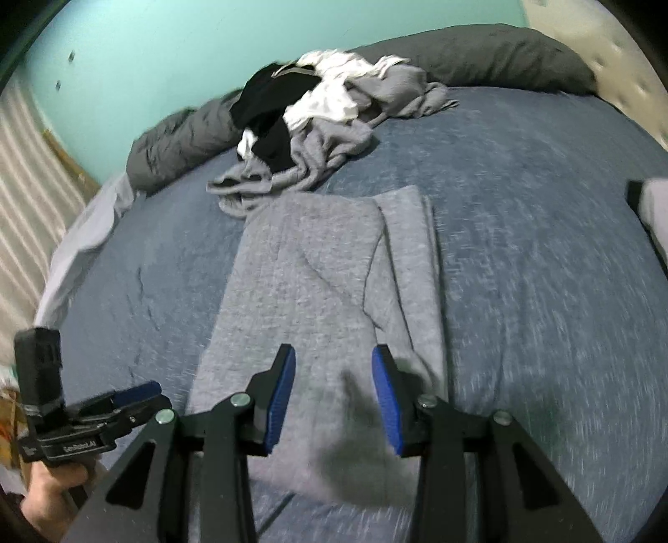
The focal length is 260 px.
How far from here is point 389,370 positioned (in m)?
0.099

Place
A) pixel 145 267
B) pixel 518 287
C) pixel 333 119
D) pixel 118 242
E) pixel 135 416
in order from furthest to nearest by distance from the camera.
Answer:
pixel 118 242
pixel 145 267
pixel 333 119
pixel 518 287
pixel 135 416

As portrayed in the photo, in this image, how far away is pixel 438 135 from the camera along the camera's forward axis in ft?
1.238

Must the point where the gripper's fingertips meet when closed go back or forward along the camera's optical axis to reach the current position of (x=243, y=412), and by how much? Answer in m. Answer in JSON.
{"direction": "back", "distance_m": 0.058}

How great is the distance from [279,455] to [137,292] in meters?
0.481

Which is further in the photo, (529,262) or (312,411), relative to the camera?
(529,262)

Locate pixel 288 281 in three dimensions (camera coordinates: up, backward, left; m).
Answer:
(0.004, -0.241, 0.042)

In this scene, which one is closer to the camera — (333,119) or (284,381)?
(284,381)

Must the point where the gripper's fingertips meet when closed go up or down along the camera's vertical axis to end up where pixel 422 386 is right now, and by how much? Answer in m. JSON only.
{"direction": "down", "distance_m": 0.028}

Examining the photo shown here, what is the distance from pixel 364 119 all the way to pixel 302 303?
0.456 meters

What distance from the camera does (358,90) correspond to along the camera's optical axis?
44.1 centimetres

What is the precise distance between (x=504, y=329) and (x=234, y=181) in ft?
1.617

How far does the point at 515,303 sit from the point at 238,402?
224 millimetres

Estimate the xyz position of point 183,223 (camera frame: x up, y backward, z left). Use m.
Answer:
(0.143, -0.508, 0.344)

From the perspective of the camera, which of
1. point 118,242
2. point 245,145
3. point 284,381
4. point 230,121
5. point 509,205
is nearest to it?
point 284,381

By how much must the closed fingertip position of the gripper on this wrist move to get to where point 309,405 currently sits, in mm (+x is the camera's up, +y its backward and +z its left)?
(-42, -24, 16)

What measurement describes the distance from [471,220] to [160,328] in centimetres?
45.2

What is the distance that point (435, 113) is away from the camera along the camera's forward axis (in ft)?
1.427

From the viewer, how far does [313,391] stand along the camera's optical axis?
0.528ft

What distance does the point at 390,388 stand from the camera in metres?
0.087

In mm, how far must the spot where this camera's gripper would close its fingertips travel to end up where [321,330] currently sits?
65

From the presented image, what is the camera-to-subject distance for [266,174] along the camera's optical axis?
1.427 feet

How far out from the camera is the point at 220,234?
0.406 metres

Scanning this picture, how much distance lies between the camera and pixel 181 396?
0.258 m

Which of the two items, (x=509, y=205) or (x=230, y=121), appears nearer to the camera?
(x=509, y=205)

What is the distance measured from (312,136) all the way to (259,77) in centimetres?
33.6

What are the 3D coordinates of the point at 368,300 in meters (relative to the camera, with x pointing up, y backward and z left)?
(-0.012, -0.202, -0.029)
